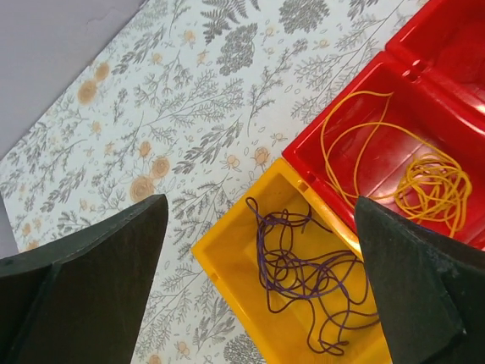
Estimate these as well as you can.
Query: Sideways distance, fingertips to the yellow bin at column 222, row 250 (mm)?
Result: Left by 39 millimeters.
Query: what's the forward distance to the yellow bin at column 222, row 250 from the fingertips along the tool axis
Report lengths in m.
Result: Roughly 0.056 meters.
